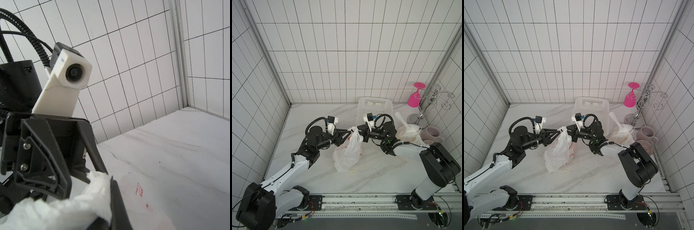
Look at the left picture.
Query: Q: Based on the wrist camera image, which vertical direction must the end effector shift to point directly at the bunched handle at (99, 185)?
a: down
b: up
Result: b
